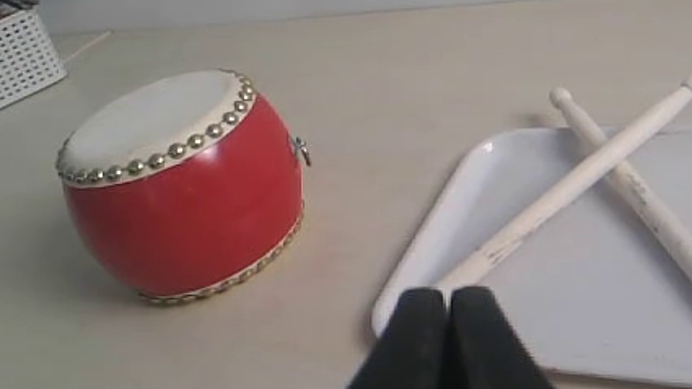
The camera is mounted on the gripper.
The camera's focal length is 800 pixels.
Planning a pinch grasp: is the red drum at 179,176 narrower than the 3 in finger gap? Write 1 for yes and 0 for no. 0
